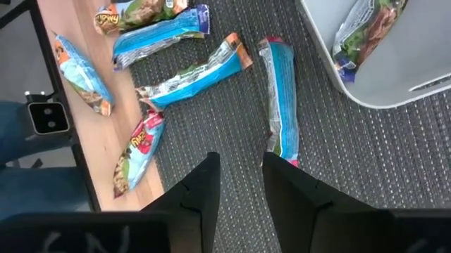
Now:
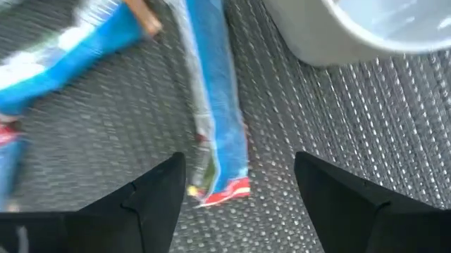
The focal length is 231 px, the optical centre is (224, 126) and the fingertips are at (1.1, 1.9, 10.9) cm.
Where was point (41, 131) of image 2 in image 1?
[175, 119]
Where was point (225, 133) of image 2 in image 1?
[287, 132]
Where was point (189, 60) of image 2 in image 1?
[269, 87]
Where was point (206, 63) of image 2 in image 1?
[279, 91]
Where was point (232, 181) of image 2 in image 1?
[288, 160]
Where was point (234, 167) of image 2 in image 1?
[290, 152]
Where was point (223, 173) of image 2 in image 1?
[283, 154]
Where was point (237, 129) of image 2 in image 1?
[294, 130]
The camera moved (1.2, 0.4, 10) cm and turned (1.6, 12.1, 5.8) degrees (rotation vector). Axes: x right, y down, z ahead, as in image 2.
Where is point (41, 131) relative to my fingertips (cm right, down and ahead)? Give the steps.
In image 1: (175, 119)
Lens distortion: small
Without the rotation = (175, 119) rotated by (-1.6, -12.1, -5.8) degrees = (121, 133)
Parallax in x = 121 − 41 = 80 px
Pixels from centre = 121 − 224 = -103 px
Depth = (focal length × move right − pixels from centre × move ahead) ÷ parallax = (231 × 1.2 − (-103) × 10) ÷ 80 = (277.2 − (-1030)) ÷ 80 = 1307.2 ÷ 80 = 16.3 cm
Right of the camera ≈ -13.1 cm
Down from the camera ≈ 0.4 cm
Offset = (right, down, depth) − fingertips = (-13.1, 0.4, 16.3) − (1.1, 1.9, 10.9) = (-14.2, -1.5, 5.4) cm
Between the fingers? no
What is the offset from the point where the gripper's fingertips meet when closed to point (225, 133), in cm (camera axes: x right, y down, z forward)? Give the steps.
In image 1: (287, 132)
Lens distortion: small
Without the rotation = (287, 132) rotated by (-1.6, -12.1, -5.8) degrees = (237, 134)
Parallax in x = 237 − 225 = 12 px
Pixels from centre = 237 − 224 = 13 px
Depth = (focal length × move right − pixels from centre × move ahead) ÷ parallax = (231 × 1.2 − 13 × 10) ÷ 12 = (277.2 − 130) ÷ 12 = 147.2 ÷ 12 = 12.3 cm
Right of the camera = (x − centre x) × depth ÷ focal length = (225 − 224) × 12.3 ÷ 231 = 0.1 cm
Down from the camera = (y − centre y) × depth ÷ focal length = (133 − 126) × 12.3 ÷ 231 = 0.4 cm
Offset = (right, down, depth) − fingertips = (0.1, 0.4, 12.3) − (1.1, 1.9, 10.9) = (-1.0, -1.5, 1.4) cm
Between the fingers? no
